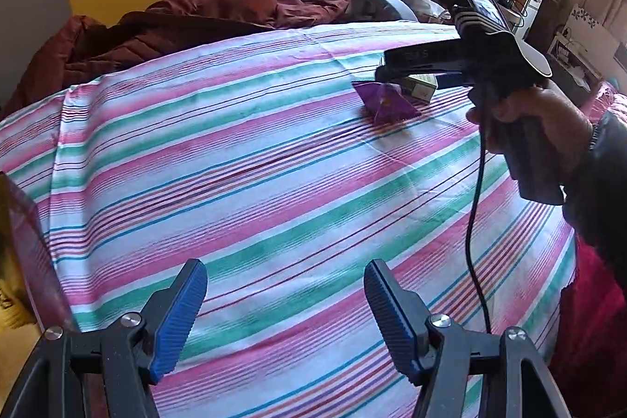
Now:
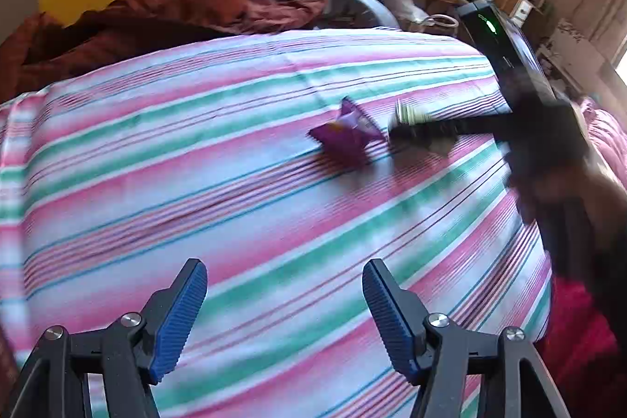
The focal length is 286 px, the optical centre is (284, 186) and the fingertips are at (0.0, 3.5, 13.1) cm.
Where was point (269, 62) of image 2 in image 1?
[307, 51]
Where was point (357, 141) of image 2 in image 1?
[393, 108]
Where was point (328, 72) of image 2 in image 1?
[360, 58]
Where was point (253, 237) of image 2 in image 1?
[309, 186]
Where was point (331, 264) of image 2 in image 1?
[376, 207]
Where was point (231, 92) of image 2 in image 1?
[277, 75]
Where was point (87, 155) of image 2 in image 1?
[150, 127]
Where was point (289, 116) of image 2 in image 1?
[331, 93]
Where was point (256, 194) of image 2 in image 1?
[311, 152]
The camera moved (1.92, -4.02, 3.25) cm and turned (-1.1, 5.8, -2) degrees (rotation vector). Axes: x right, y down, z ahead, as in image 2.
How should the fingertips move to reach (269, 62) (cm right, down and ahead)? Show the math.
Match in image 1: (307, 51)
Lens distortion: too large to triangulate
Depth by eye ≈ 31.6 cm
Right of the camera ≈ -1.8 cm
Down from the camera ≈ -14.6 cm
Offset = (right, down, depth) − fingertips = (-1.8, -14.6, 31.6) − (0.0, 3.5, 13.1) = (-1.8, -18.1, 18.5) cm
Would the fingertips close on that exact spot? no
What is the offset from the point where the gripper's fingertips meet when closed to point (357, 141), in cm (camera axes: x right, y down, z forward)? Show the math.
Match in image 1: (393, 108)
Lens distortion: too large to triangulate
Depth by eye ≈ 23.9 cm
Right of the camera ≈ 6.3 cm
Down from the camera ≈ -3.8 cm
Offset = (right, down, depth) − fingertips = (6.3, -3.8, 23.9) − (0.0, 3.5, 13.1) = (6.3, -7.3, 10.8) cm
Would the fingertips close on that exact spot? no
